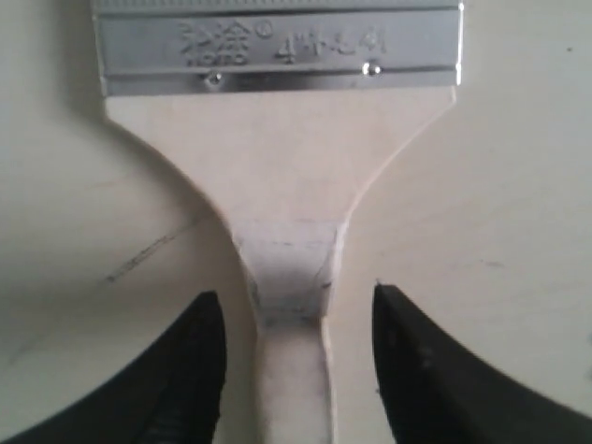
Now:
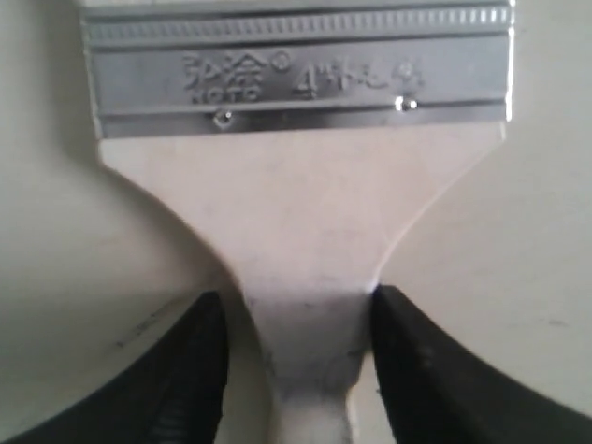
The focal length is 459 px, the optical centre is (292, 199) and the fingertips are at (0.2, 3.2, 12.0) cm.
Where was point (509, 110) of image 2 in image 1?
[459, 76]
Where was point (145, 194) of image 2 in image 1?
[146, 147]
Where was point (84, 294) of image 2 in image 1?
[81, 233]
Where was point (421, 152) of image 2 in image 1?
[382, 110]
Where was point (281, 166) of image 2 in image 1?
[264, 123]
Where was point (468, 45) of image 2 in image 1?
[424, 17]
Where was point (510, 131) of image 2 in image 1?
[459, 95]
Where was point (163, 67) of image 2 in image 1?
[161, 33]
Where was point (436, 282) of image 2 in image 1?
[394, 226]
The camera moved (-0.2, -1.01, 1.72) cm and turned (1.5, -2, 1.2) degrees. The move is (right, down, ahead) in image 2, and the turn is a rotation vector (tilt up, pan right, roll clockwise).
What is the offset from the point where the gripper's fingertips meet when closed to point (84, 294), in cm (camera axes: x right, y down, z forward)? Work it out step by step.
In image 1: (81, 233)
Lens distortion: small
With the camera's turn undone = (81, 233) rotated by (-1.5, 2, -1.2) degrees = (101, 249)
Shift in y = 249 - 294 = -45 px
Pixels from centre = 249 - 199 = 50 px
Depth = (focal length * move down - pixels from centre * move ahead) / shift = (459 * (-1.01) - 50 * 1.72) / (-45) = (-463.59 - 86) / (-45) = -549.59 / (-45) = 12.2 cm
Right of the camera = (x - centre x) * depth / focal length = (84 - 292) * 12.2 / 459 = -5.5 cm
Down from the camera = (y - centre y) * depth / focal length = (294 - 199) * 12.2 / 459 = 2.5 cm
Offset = (right, down, depth) - fingertips = (-5.5, 2.5, 12.2) - (0.2, 3.2, 12.0) = (-5.7, -0.7, 0.2) cm
Would the fingertips close on that exact spot? no
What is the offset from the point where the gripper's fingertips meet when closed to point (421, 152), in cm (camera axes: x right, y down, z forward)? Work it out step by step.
In image 1: (382, 110)
Lens distortion: small
With the camera's turn undone = (382, 110) rotated by (-1.5, 2, -1.2) degrees = (397, 120)
Shift in y = 120 - 152 = -32 px
Pixels from centre = 120 - 199 = -79 px
Depth = (focal length * move down - pixels from centre * move ahead) / shift = (459 * (-1.01) - (-79) * 1.72) / (-32) = (-463.59 - (-135.88)) / (-32) = -327.71 / (-32) = 10.2 cm
Right of the camera = (x - centre x) * depth / focal length = (421 - 292) * 10.2 / 459 = 2.9 cm
Down from the camera = (y - centre y) * depth / focal length = (152 - 199) * 10.2 / 459 = -1.0 cm
Offset = (right, down, depth) - fingertips = (2.9, -1.0, 10.2) - (0.2, 3.2, 12.0) = (2.7, -4.2, -1.8) cm
Would the fingertips close on that exact spot? no
